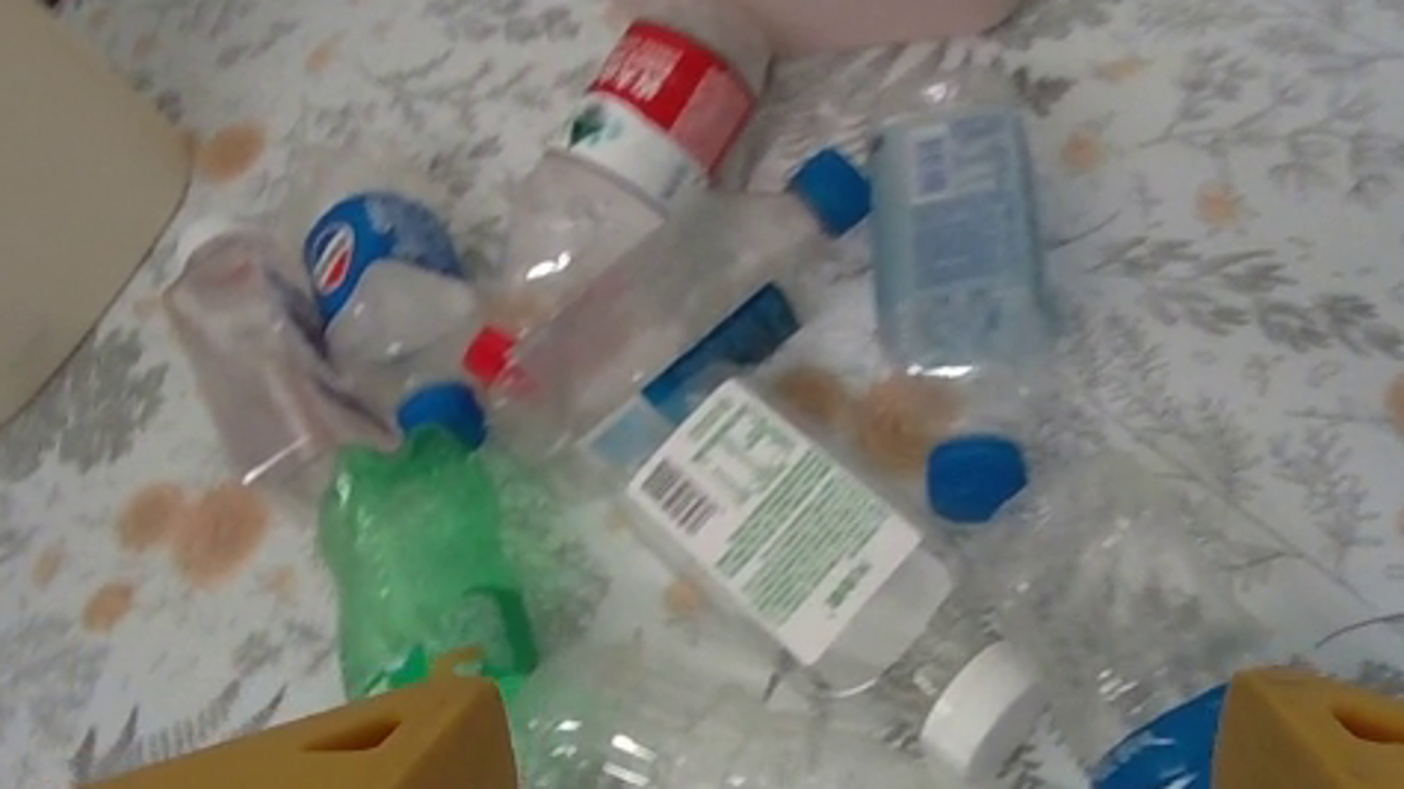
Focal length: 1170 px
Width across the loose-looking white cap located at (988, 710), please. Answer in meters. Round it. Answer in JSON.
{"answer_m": 0.03}
